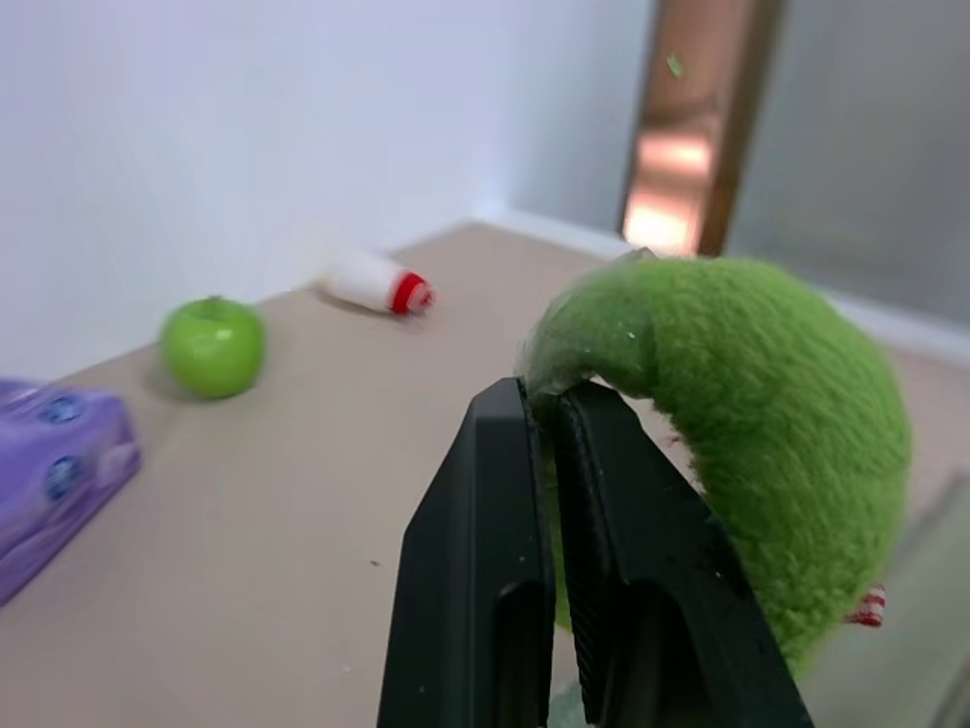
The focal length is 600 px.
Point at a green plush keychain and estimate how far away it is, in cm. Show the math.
Pixel: (741, 425)
Edges: (597, 270), (886, 560)
Span in the image = sqrt((886 - 597)**2 + (560 - 270)**2) = 409 px
True span ~ 5.3 cm
Distance = focal length * true span / span in the image = 600 * 5.3 / 409 = 7.8 cm
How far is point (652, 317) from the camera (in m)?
0.082
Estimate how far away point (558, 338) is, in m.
0.088
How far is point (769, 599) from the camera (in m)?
0.071
